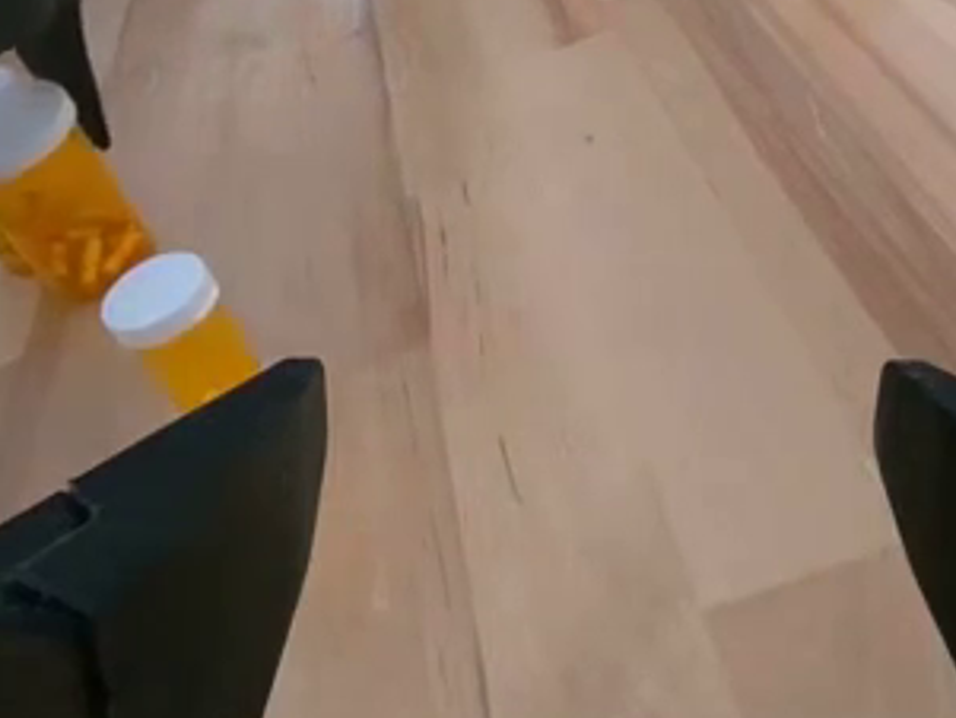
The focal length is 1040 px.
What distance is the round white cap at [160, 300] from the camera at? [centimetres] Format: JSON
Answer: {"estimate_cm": 24.0}
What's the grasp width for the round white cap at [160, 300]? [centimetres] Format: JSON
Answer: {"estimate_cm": 2.5}
